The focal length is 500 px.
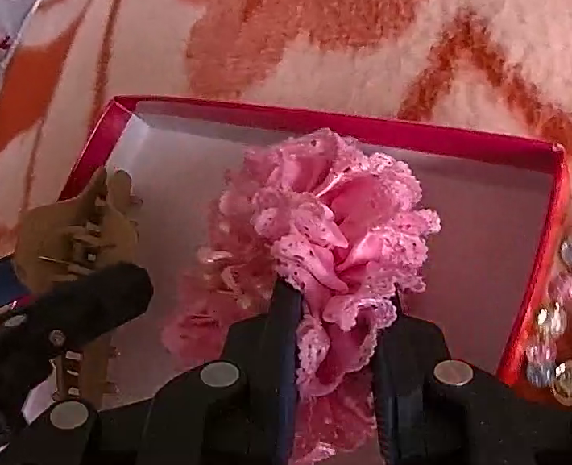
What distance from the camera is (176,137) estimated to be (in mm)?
227

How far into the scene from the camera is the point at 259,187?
0.13m

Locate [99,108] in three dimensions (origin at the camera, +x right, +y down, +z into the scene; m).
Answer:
(-0.122, -0.076, 0.298)

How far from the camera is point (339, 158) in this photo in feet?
0.42

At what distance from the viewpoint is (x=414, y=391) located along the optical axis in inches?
3.27

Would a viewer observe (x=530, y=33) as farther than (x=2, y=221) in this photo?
No

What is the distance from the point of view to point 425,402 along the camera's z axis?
8.2 cm

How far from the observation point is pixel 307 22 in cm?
20.4

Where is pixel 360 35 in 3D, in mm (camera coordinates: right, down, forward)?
(29, -78, 186)

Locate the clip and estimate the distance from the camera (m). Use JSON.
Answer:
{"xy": [82, 235], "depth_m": 0.174}

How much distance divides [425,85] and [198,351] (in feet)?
0.38

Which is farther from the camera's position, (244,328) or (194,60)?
(194,60)

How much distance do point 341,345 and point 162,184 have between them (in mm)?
141

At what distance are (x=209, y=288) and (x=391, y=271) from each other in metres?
0.05

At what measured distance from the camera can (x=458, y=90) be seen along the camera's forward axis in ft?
0.52

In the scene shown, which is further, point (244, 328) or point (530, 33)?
point (530, 33)

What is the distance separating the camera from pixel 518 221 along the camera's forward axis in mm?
130

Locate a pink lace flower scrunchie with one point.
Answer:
(328, 235)

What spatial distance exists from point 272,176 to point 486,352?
7.6 centimetres
